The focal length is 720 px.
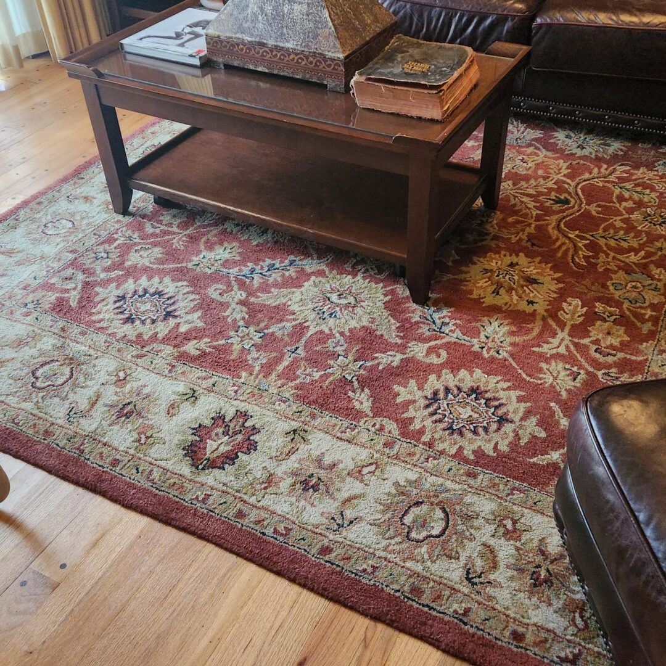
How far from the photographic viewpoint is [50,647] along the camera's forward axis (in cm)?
117

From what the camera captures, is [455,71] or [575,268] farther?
[575,268]

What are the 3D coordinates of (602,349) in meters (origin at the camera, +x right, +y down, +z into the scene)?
(0.62, 0.04, 1.67)

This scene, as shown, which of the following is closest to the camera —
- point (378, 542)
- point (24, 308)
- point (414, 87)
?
point (378, 542)

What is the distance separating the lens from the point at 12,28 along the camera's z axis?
3076mm

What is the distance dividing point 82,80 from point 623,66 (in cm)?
160

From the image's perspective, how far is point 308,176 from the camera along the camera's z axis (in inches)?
82.0

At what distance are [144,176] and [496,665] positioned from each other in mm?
1608

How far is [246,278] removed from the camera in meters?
1.93

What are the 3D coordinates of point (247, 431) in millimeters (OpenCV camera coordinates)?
(-178, 205, 1512)

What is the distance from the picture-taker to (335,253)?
2012 millimetres

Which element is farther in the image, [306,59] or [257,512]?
[306,59]

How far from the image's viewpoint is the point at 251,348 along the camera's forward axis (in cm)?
171

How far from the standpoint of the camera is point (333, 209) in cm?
194

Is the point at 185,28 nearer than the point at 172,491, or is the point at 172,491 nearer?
the point at 172,491

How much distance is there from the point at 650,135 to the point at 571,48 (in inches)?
17.6

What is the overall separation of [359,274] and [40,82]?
1927 mm

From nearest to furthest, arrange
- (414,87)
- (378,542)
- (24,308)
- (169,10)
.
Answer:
(378,542) < (414,87) < (24,308) < (169,10)

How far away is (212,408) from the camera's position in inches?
61.6

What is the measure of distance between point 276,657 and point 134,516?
0.39 m

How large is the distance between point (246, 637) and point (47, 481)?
53 centimetres

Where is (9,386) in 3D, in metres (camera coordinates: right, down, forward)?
(-0.73, 0.12, 1.62)

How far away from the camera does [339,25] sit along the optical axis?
1.70 m
